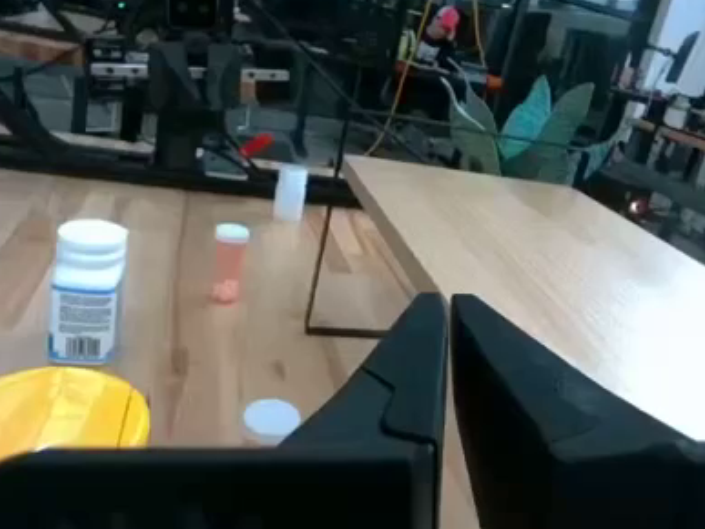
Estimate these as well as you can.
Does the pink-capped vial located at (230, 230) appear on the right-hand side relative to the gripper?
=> No.
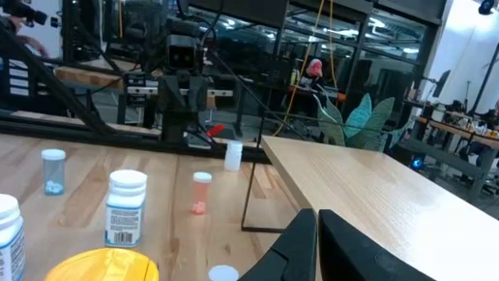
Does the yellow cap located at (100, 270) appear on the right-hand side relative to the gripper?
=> No.
